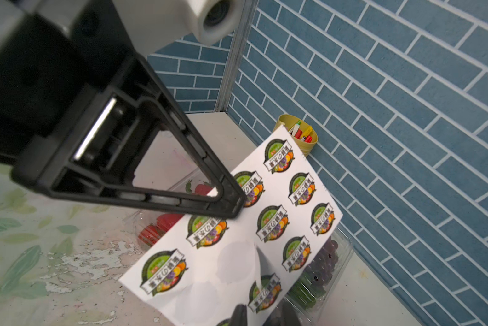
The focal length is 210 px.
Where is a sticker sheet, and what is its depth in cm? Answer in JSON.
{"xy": [218, 264], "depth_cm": 12.6}
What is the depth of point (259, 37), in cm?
64.0
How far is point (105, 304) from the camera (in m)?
0.297
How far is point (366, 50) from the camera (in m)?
0.471
